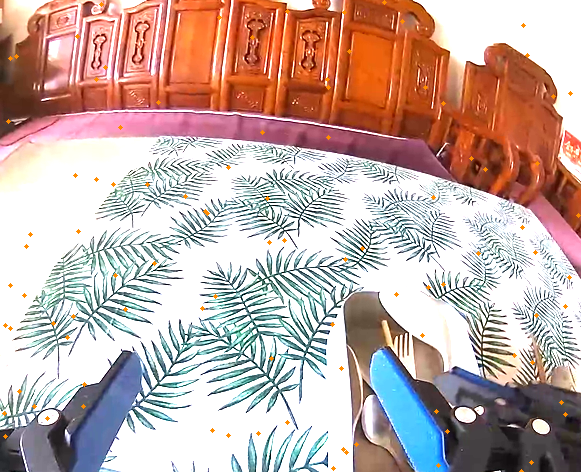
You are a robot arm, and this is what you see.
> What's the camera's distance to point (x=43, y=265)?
~10.8 inches
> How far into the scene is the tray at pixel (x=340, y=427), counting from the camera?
~6.9 inches
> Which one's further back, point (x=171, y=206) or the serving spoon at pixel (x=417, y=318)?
point (x=171, y=206)
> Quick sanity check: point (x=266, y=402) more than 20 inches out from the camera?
no
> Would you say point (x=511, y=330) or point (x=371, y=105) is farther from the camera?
point (x=371, y=105)
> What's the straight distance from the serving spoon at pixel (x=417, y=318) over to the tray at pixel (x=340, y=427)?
~4.4 inches
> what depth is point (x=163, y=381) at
~8.2 inches
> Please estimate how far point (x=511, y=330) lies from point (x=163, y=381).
~16.3 inches
